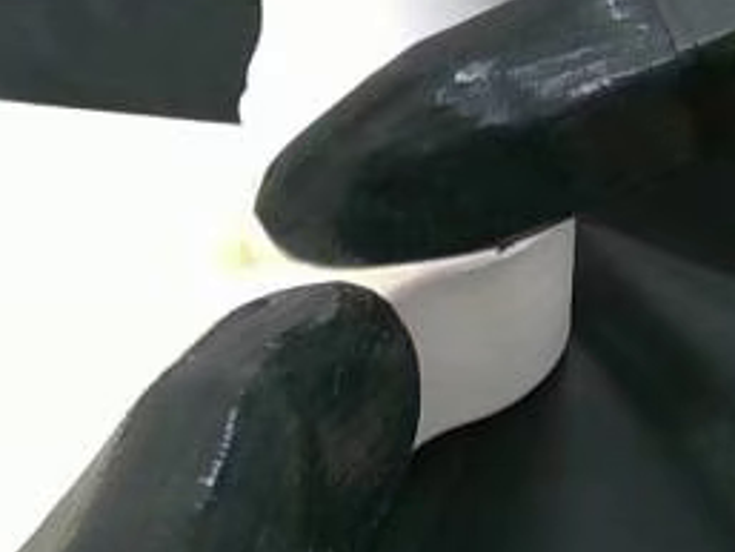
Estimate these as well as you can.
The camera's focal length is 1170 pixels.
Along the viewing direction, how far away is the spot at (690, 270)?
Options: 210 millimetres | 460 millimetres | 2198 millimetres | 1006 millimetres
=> 210 millimetres
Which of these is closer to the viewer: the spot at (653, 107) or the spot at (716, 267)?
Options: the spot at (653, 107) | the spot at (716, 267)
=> the spot at (653, 107)
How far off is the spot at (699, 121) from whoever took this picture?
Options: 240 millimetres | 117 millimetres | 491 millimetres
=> 117 millimetres
